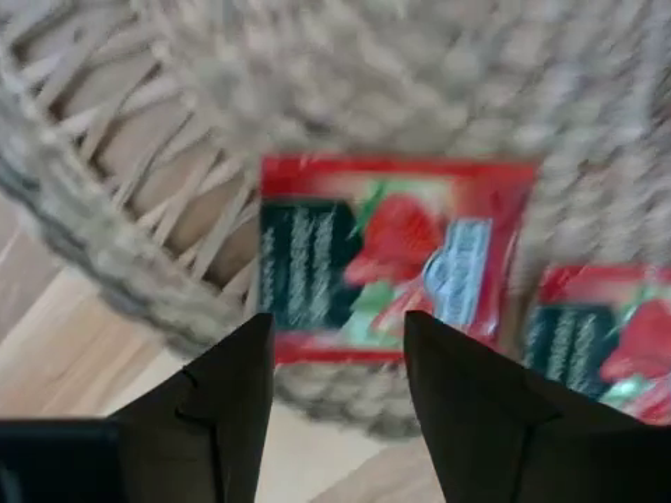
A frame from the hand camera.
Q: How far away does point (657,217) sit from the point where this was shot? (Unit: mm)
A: around 141 millimetres
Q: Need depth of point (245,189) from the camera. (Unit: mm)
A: around 130 millimetres
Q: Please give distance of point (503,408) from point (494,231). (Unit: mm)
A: around 80 millimetres
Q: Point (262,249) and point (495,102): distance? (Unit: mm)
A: around 77 millimetres
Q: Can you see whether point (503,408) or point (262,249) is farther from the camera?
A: point (262,249)
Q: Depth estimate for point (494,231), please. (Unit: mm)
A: around 137 millimetres
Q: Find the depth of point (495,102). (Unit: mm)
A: around 125 millimetres
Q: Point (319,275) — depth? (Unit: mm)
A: around 138 millimetres
